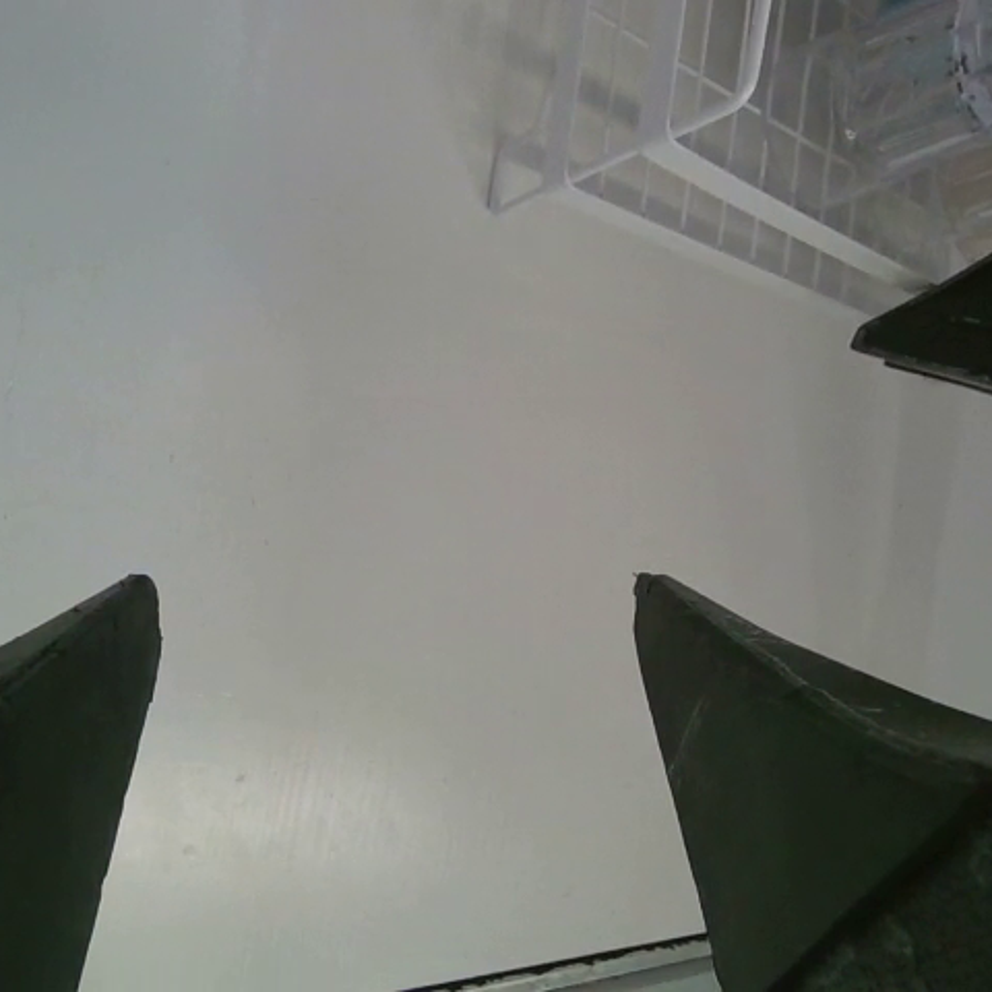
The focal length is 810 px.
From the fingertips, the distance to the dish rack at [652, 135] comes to 23.4 cm.
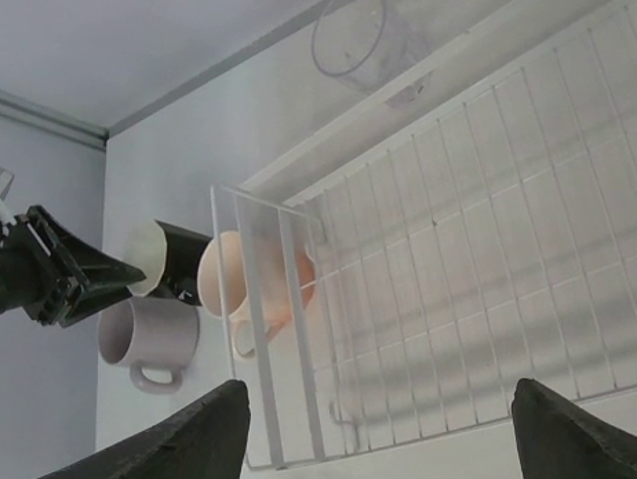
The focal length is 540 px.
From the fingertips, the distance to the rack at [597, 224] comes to 32.3 cm.
